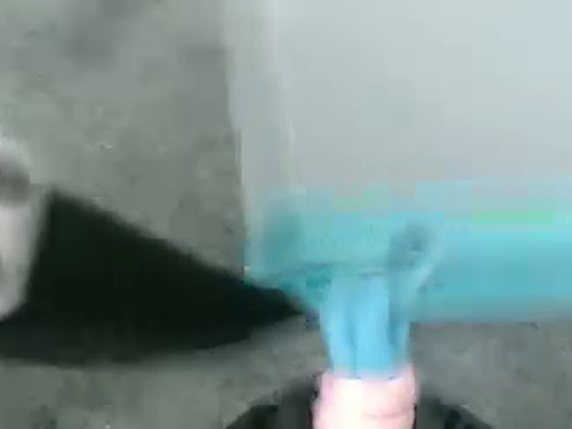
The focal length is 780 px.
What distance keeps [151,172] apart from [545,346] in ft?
0.408

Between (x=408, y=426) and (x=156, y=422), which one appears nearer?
(x=408, y=426)

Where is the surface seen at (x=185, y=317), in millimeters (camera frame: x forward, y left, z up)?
(137, 17, -18)

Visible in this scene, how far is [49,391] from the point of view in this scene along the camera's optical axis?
8.54 inches

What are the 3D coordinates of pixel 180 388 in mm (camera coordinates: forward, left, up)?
(217, 29, -47)

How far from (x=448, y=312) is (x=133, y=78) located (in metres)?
0.112

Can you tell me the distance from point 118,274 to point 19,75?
0.126 m

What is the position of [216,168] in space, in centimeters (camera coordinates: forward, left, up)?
(23.0, 1.9, 1.3)

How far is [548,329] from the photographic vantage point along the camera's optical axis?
0.725ft

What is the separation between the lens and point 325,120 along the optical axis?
230 millimetres

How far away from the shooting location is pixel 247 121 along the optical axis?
0.234 metres

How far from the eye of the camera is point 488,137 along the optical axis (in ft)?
0.687

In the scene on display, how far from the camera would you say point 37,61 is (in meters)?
0.236

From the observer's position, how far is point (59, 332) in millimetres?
117

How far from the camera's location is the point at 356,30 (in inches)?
9.48

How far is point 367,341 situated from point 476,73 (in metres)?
0.118

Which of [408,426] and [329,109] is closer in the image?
[408,426]

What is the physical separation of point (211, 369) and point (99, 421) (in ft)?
0.104

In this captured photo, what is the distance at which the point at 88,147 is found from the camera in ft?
0.757

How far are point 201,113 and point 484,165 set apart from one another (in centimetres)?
8.3

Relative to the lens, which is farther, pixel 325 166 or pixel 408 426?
pixel 325 166
